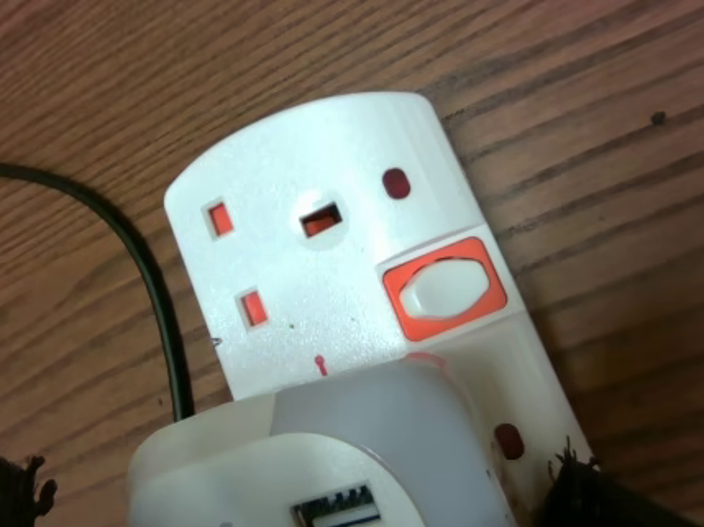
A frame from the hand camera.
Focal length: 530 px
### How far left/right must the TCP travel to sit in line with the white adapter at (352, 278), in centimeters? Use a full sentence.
With respect to the gripper tips, the lateral displacement of the white adapter at (352, 278) is 1.2 centimeters right.

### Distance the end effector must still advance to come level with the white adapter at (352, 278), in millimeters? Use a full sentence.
Depth-wise, along the approach, the white adapter at (352, 278) lies in front of the fingers by 31 millimeters.

